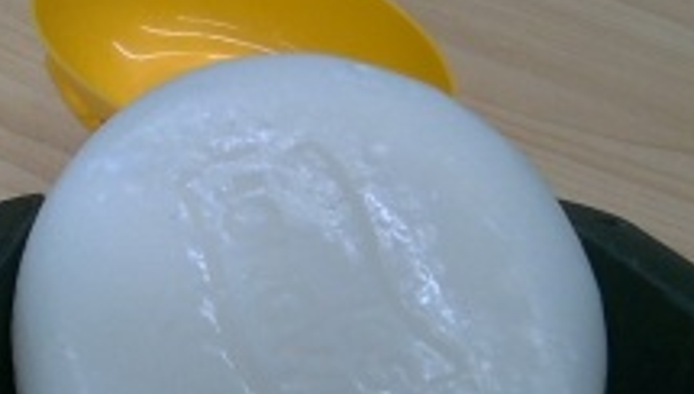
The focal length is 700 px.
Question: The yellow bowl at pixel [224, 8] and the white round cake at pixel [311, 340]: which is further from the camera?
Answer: The farther one is the yellow bowl.

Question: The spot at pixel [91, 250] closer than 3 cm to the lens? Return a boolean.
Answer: false

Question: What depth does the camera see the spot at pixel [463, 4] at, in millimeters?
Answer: It's about 288 mm away.

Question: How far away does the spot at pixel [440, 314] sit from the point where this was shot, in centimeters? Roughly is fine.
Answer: I'd estimate 6 cm.

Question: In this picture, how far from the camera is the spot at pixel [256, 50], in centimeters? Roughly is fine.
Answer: About 22 cm.

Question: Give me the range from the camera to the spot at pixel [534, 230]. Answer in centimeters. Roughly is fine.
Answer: Depth: 7 cm.

